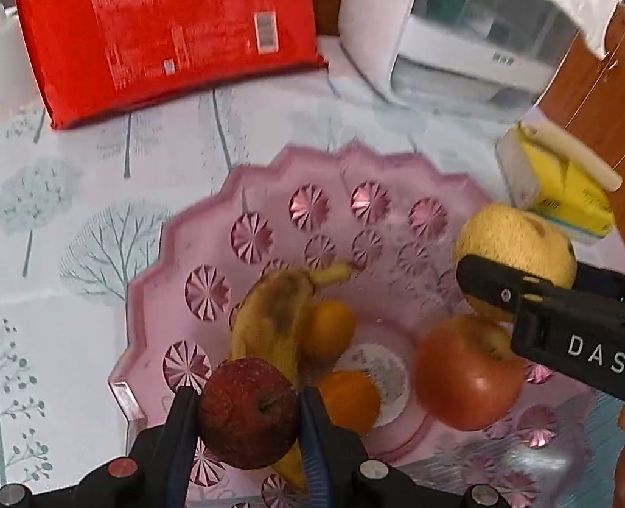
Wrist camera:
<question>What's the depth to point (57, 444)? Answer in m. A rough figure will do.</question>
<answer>0.16 meters.</answer>
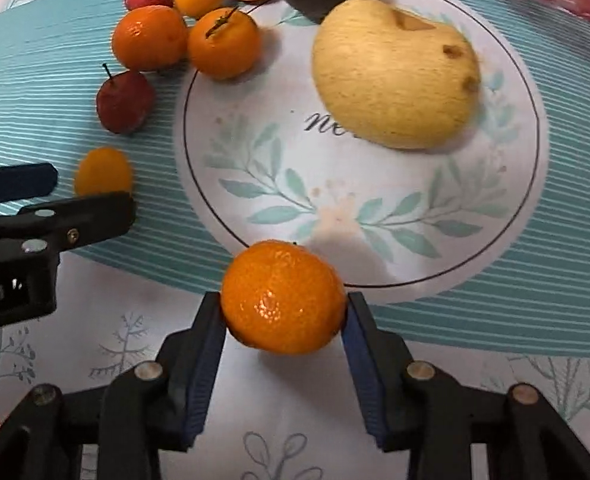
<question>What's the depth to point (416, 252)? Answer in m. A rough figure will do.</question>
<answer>0.15 meters.</answer>
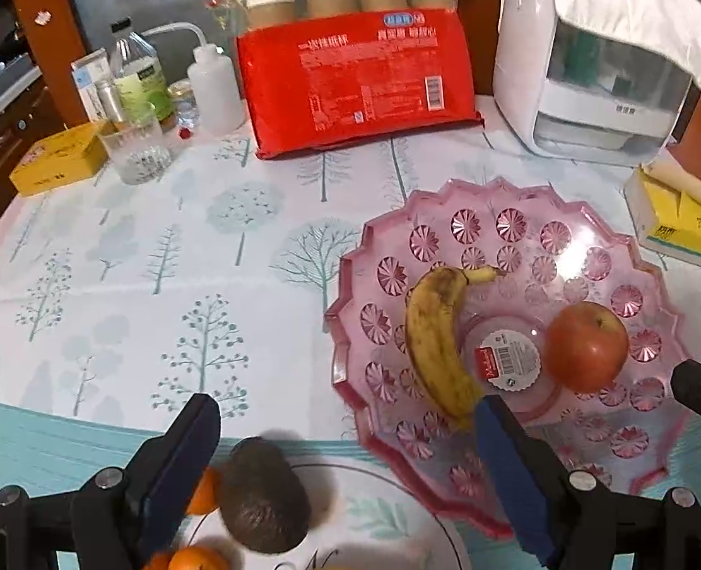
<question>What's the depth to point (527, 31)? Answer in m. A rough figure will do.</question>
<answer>0.34 meters.</answer>
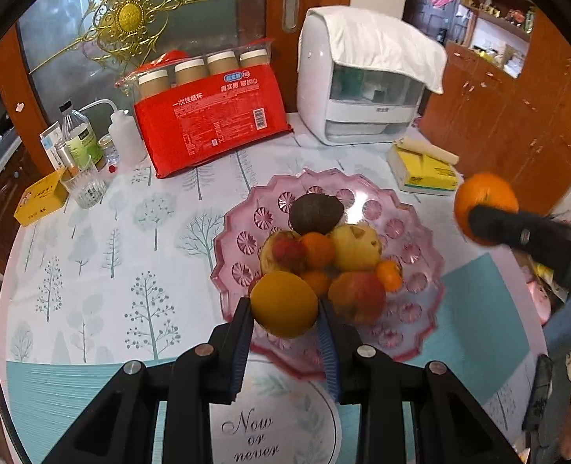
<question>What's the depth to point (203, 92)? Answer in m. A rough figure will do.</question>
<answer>0.35 meters.</answer>
